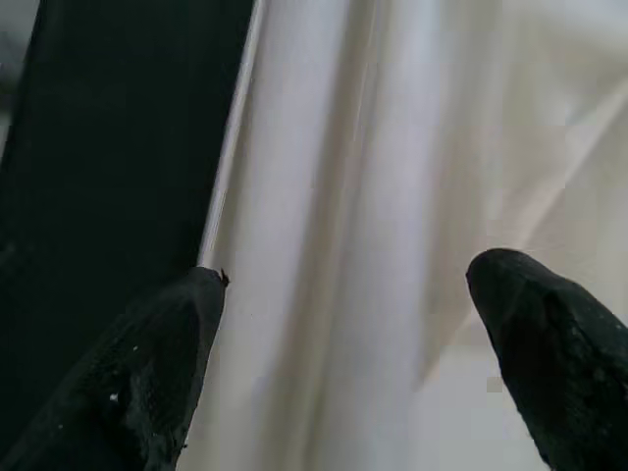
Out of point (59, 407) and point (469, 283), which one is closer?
point (59, 407)

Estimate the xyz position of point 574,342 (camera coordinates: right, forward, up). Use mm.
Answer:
(42, 64, -18)

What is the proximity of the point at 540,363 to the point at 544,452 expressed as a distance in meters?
0.017

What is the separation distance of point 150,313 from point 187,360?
1.4 centimetres

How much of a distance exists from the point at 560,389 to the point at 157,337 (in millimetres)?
69

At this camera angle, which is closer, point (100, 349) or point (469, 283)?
point (100, 349)

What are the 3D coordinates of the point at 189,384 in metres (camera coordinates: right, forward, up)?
(-0.025, 0.081, -0.031)

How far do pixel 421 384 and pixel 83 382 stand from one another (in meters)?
0.126

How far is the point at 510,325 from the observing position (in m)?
0.082

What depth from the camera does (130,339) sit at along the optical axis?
6.6cm

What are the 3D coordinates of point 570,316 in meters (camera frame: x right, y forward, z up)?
(0.042, 0.065, -0.014)

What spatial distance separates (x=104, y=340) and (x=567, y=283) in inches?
3.22

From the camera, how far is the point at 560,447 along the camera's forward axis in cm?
6.8

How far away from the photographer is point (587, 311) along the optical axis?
6.5 cm

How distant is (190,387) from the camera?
0.081m

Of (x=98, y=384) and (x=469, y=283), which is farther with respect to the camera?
(x=469, y=283)

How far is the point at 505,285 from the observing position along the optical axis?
82 mm

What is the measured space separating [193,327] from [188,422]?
0.064ft

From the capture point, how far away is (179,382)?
0.076 m

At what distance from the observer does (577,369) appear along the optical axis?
0.208 feet

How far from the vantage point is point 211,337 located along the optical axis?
0.305ft
